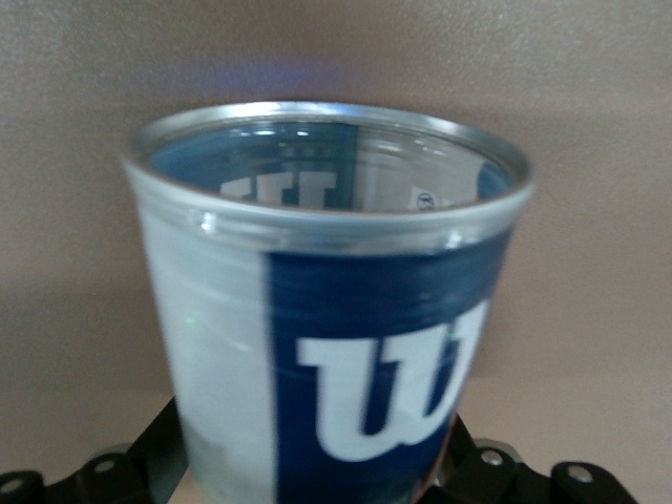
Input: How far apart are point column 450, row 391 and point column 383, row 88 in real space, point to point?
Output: About 9.0 cm
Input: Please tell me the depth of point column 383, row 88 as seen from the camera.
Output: About 10.9 cm
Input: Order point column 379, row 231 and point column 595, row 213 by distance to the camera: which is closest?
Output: Point column 379, row 231
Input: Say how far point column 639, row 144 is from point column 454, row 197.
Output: About 5.5 cm
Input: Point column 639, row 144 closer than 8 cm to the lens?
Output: No
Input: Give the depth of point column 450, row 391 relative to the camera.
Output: About 12.2 cm
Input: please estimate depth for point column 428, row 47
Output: About 10.3 cm
